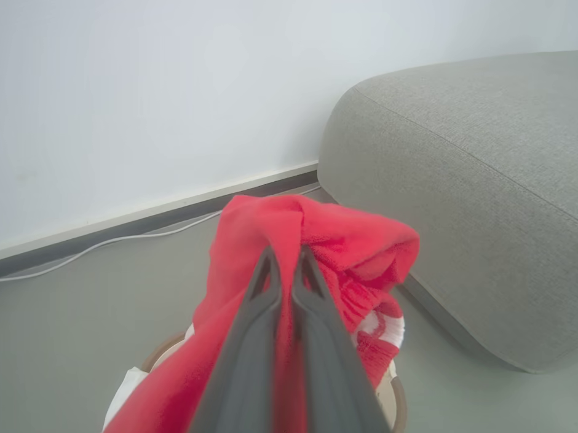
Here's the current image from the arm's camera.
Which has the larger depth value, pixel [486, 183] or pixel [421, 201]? Probably pixel [421, 201].
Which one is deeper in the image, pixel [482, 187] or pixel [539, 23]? Pixel [539, 23] is further away.
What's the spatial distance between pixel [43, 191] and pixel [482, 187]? Around 30.1 inches.
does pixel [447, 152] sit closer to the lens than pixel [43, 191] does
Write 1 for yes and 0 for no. 1
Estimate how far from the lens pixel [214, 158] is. Its depth is about 28.6 inches.
